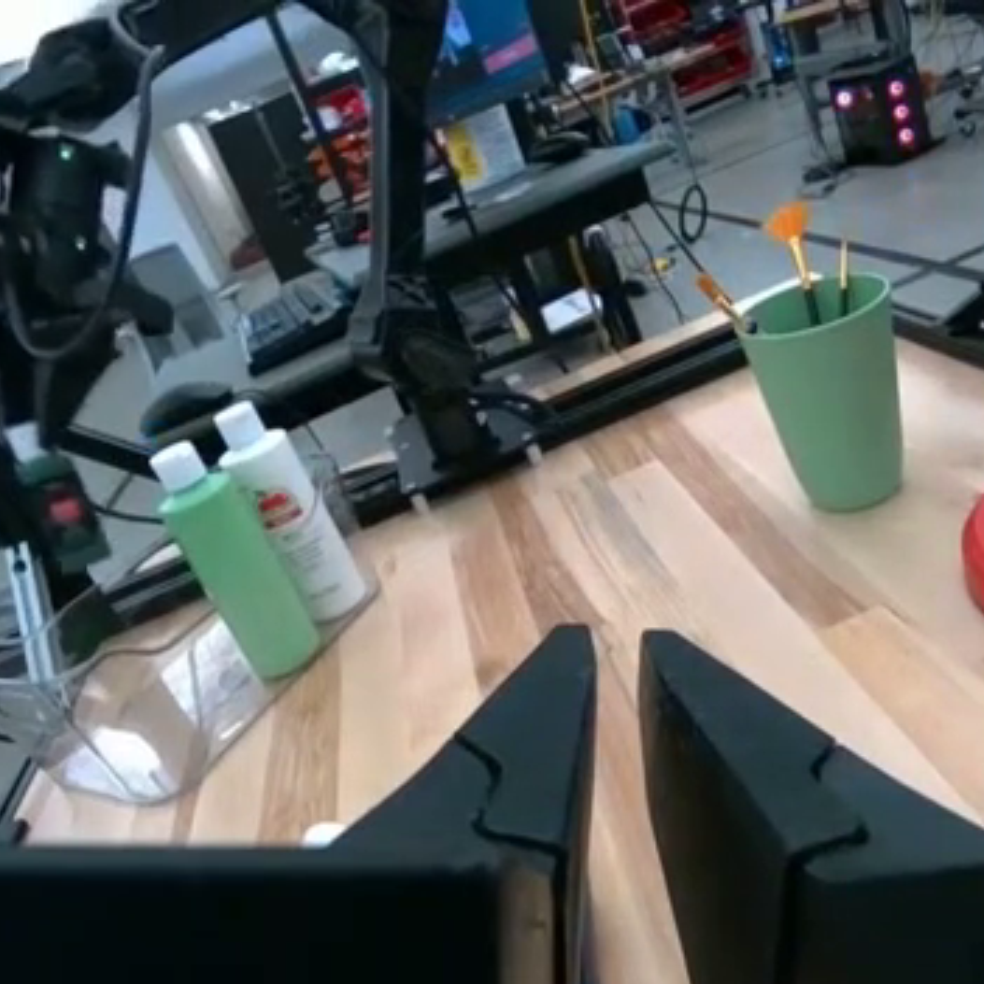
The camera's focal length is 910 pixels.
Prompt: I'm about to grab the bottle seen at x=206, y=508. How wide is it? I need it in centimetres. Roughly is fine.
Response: 5

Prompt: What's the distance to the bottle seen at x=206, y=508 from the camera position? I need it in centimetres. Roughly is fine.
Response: 57

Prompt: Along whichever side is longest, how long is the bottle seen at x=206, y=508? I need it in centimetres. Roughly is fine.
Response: 17

